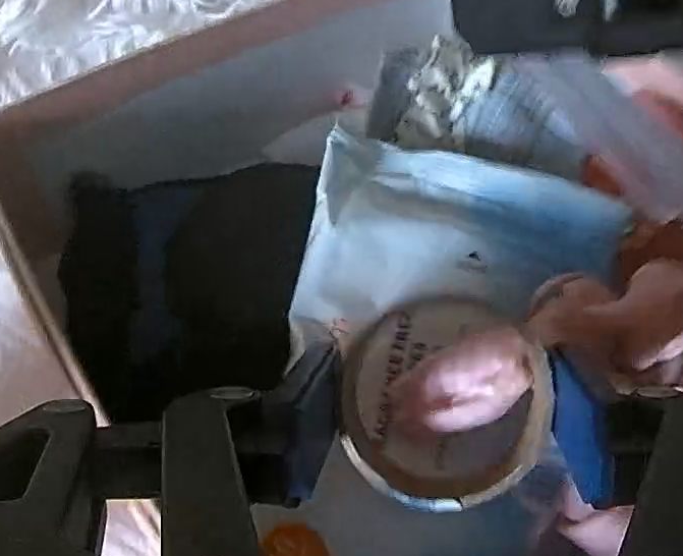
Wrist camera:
Any idea how far point (94, 5) is from point (240, 431), in centimeters? Tell me briefly.
Answer:
From point (94, 5) to point (240, 431) it is 19.6 cm.
point (159, 181) or point (240, 431) nearer to camera
Tell me briefly.
Answer:
In the depth comparison of point (159, 181) and point (240, 431), the closer one is point (240, 431).
Is point (507, 362) less than 6 cm out from the lens?
Answer:
No.
How much distance separates the camera from point (405, 19), in centimeters? Tell me briefly.
Answer:
From where the picture was taken, point (405, 19) is about 25.5 cm away.
Camera distance of point (70, 470), in centimeters? Tell me briefly.
Answer:
Point (70, 470) lies at roughly 8.4 cm from the camera.
